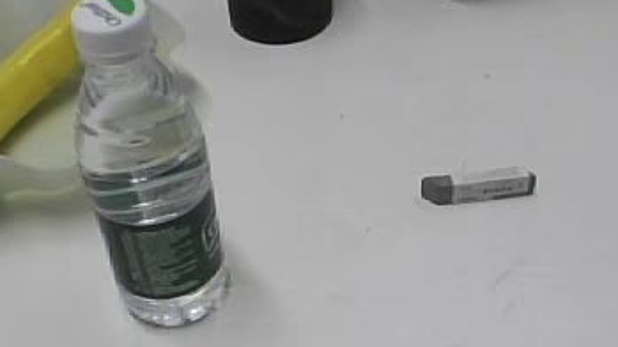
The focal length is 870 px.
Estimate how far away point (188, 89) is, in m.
0.595
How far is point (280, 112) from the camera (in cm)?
57.3
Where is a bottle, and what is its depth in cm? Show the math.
Location: (151, 179)
Edges: (84, 174), (206, 147)
Span in the image = √((206 − 84)² + (174 − 147)²) = 125 px
Real span ≈ 5.5 cm
Distance from the camera = focal length × real span / span in the image = 870 × 5.5 / 125 = 38.3 cm
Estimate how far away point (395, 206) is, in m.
0.507
